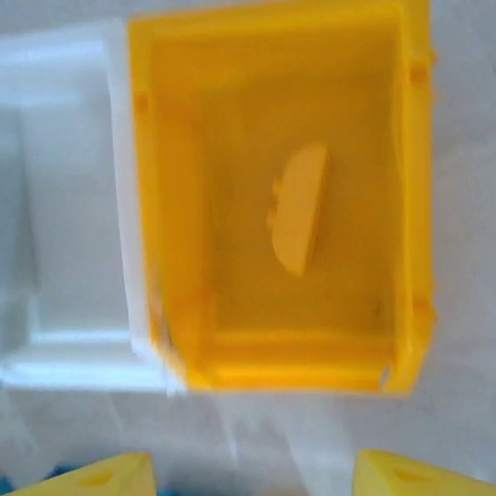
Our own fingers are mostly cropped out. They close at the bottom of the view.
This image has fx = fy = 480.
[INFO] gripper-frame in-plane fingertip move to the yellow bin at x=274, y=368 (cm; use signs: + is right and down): [1, 7]
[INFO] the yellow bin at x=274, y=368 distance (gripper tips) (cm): 16
